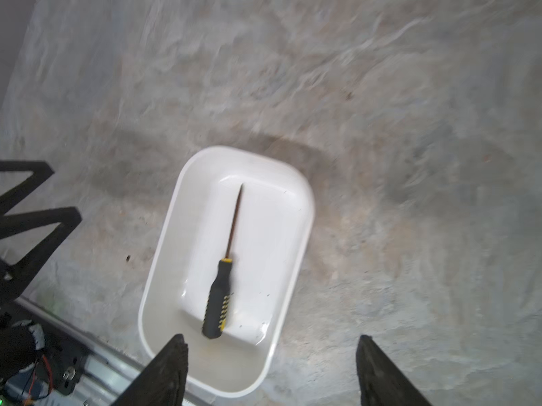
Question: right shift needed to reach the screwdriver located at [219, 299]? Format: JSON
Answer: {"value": false}

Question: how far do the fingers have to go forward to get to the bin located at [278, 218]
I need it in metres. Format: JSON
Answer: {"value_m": 0.213}

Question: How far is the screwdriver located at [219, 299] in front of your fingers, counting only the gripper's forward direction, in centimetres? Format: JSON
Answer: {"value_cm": 15.3}

